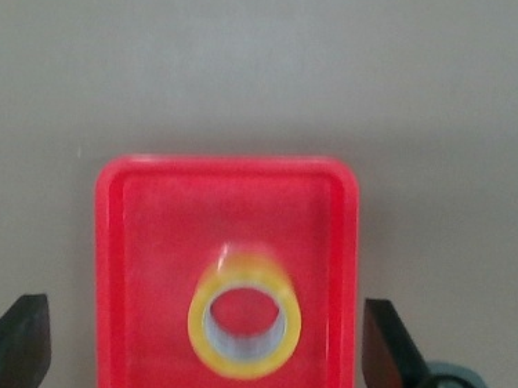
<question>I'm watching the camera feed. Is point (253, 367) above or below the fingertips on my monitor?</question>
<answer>below</answer>
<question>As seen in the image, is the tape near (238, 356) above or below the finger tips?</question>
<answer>below</answer>
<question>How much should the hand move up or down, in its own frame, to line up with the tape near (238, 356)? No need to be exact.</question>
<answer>9 inches down</answer>
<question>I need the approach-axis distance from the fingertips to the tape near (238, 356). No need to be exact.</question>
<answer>14 inches</answer>
